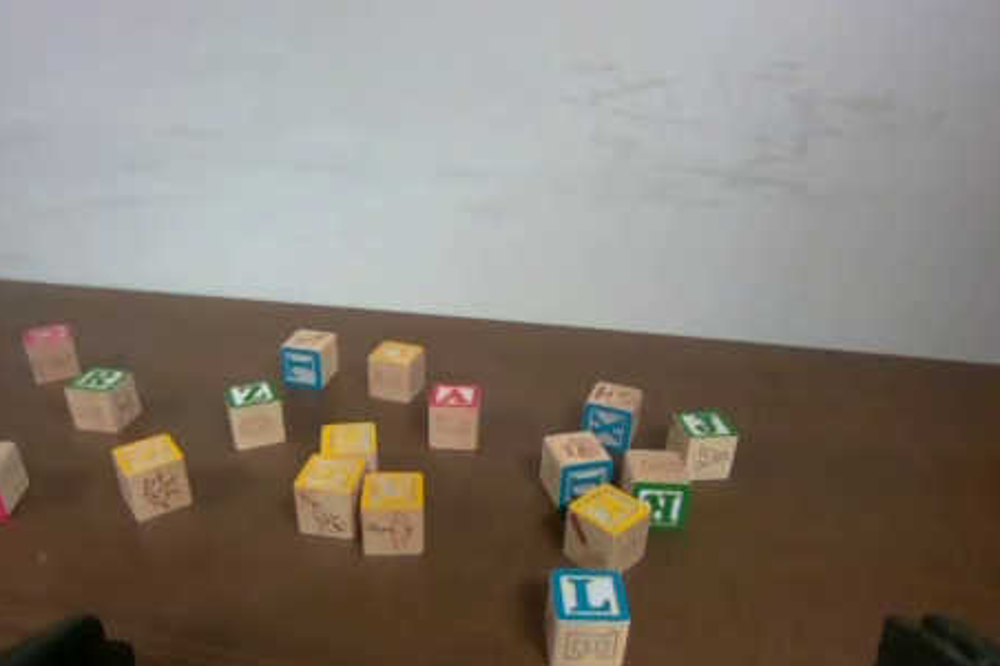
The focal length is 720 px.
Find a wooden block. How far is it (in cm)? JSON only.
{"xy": [153, 483], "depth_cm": 38.0}
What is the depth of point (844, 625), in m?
0.33
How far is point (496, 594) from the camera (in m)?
0.34
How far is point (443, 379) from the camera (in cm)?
53.8
